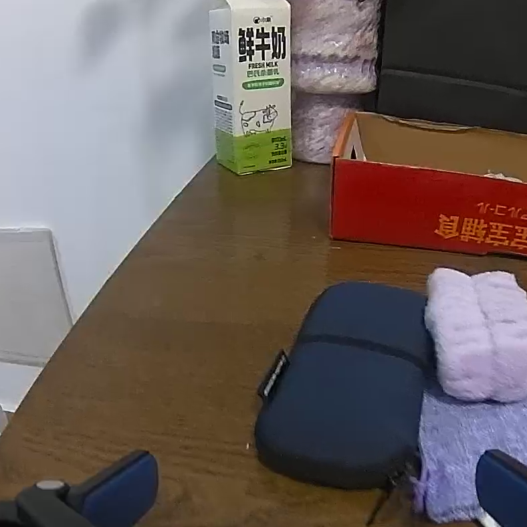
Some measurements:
Query: How broad is the navy pouch (centimeters)? Roughly is fine.
Result: 7 cm
Query: The milk carton or the red cardboard box seen at (408, 183): which one is nearer the camera?
Result: the red cardboard box
